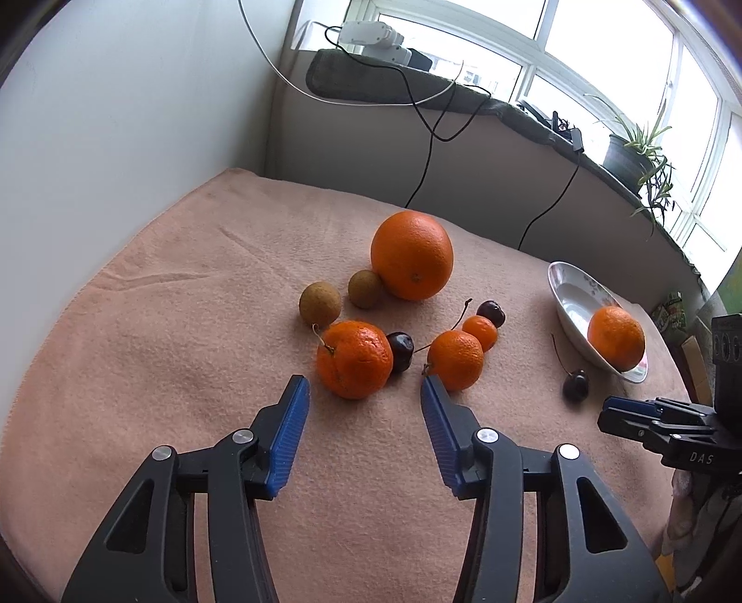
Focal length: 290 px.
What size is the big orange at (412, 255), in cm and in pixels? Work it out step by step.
Actual size ~ 6.5 cm
Edge pixels: (386, 219), (438, 291)
Apparent size = sqrt((438 - 386)**2 + (291 - 219)**2) = 89 px
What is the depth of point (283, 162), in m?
0.442
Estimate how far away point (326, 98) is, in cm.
35.9
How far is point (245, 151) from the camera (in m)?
0.349
